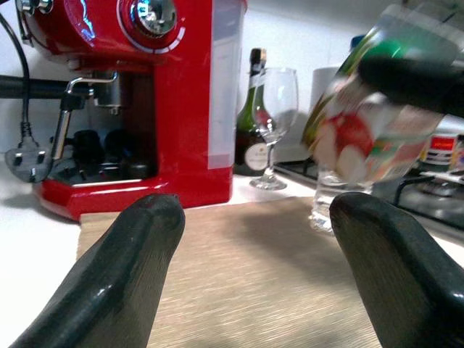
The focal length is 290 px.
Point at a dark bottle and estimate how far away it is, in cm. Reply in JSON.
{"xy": [250, 145], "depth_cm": 53.8}
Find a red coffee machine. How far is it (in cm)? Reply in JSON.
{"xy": [156, 61], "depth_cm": 33.0}
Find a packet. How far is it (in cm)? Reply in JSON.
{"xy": [366, 138], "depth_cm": 22.2}
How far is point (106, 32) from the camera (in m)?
0.29
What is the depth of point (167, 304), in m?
0.20
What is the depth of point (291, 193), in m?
0.48
